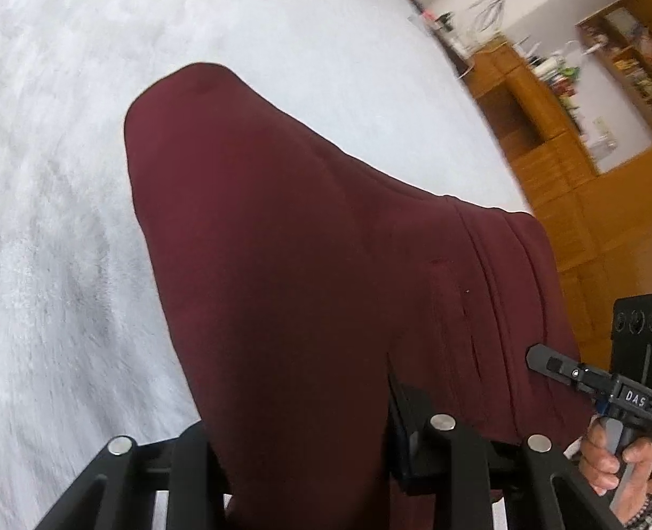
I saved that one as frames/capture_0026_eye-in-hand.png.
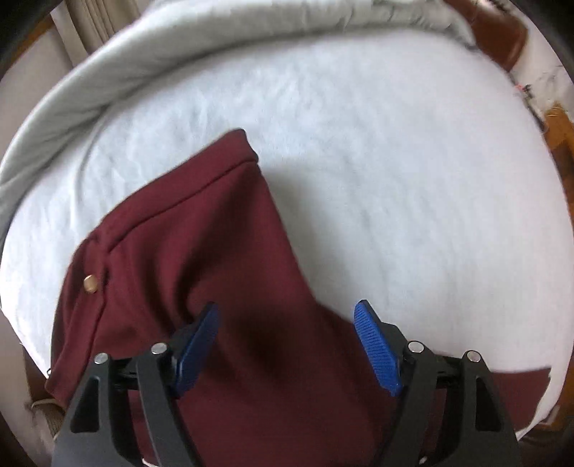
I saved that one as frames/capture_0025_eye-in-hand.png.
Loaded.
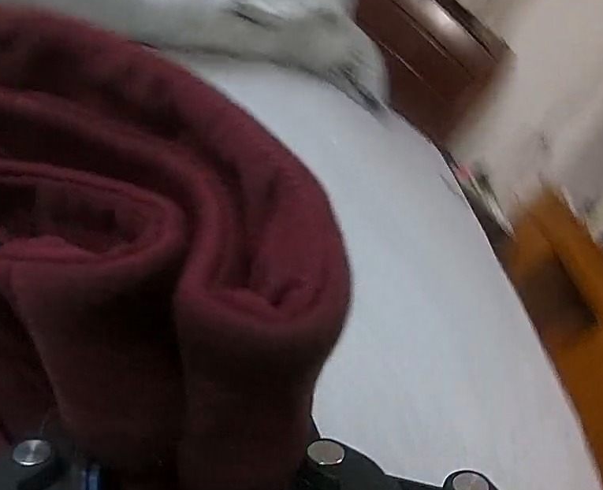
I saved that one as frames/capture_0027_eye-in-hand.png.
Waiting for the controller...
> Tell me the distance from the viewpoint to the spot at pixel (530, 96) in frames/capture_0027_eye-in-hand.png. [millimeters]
2207 mm.
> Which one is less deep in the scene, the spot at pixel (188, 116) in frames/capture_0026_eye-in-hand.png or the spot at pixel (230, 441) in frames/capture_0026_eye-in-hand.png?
The spot at pixel (230, 441) in frames/capture_0026_eye-in-hand.png.
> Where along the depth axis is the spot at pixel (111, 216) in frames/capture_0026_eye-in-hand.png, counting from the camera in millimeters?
178 mm.
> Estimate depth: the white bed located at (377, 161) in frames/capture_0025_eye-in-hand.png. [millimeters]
213 mm.
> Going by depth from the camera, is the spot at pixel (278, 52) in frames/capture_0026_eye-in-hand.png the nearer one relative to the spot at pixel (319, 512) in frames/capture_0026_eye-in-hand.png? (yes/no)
No.
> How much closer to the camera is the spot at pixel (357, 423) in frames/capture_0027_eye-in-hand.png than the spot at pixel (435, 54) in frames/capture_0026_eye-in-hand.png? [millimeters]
505 mm.
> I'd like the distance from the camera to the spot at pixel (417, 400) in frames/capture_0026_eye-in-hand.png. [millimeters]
92 mm.
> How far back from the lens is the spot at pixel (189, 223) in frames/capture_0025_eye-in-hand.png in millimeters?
146 mm.
